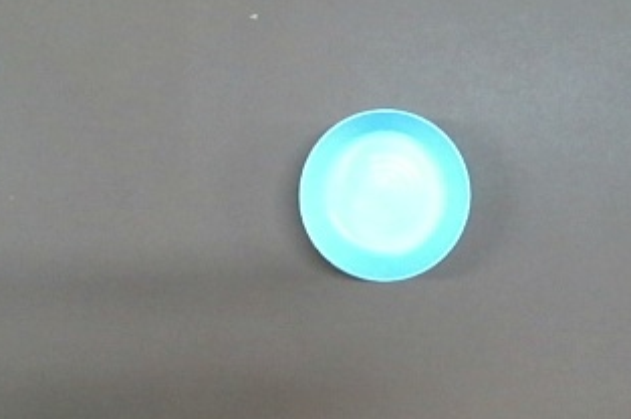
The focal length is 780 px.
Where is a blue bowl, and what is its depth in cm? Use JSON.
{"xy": [384, 176], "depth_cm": 58.8}
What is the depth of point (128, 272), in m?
0.609
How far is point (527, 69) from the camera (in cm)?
57.6
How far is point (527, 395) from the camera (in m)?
0.615
